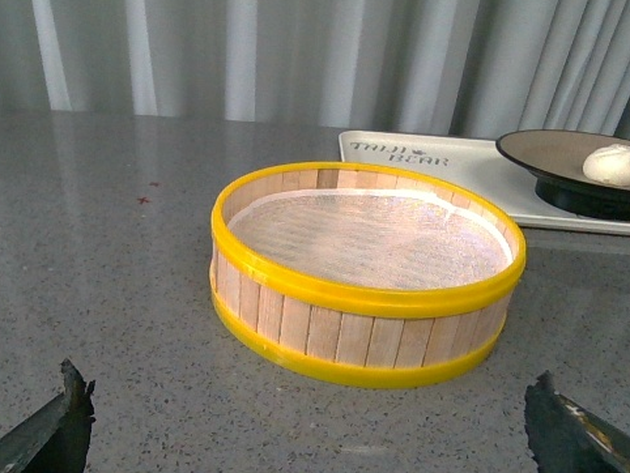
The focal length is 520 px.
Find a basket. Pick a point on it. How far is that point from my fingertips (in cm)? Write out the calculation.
Where the fingertips would meet: pixel (302, 404), depth ~ 10.2 cm
Basket: pixel (343, 331), depth ~ 29.6 cm
Forward = object depth - fingertip depth = 29.6 - 10.2 = 19.4 cm
Right of the fingertips ~ 4.0 cm
Down from the fingertips ~ 0.0 cm
Straight-line distance = sqrt(forward**2 + right**2 + down**2) = sqrt(19.4**2 + 4.0**2 + 0.0**2) = 19.8 cm
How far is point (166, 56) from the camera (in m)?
0.77
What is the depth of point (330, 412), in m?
0.29
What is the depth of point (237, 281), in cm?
32.6
